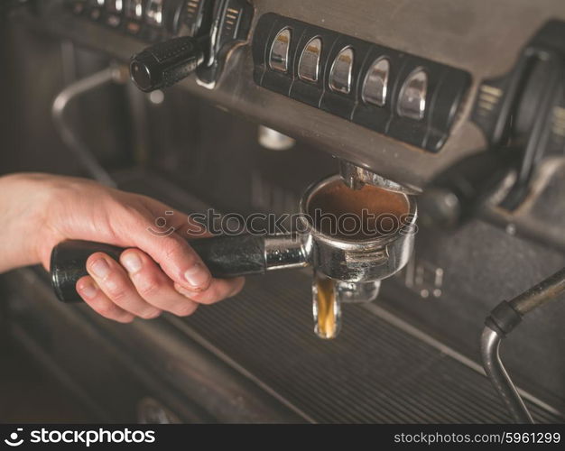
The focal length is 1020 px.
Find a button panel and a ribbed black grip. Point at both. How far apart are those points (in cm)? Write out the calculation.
Button panel: pixel (360, 81), depth ≈ 55.1 cm
Ribbed black grip: pixel (208, 249), depth ≈ 64.1 cm
Gap in the image plane ≈ 12.8 cm
Depth gap = 64.1 - 55.1 = 9.0 cm
Straight-line distance = sqrt(gap in the image plane^2 + depth gap^2) = sqrt(12.8^2 + 9.0^2) = 15.6 cm
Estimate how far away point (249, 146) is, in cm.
85.6
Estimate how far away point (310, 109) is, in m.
0.578
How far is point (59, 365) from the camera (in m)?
0.887
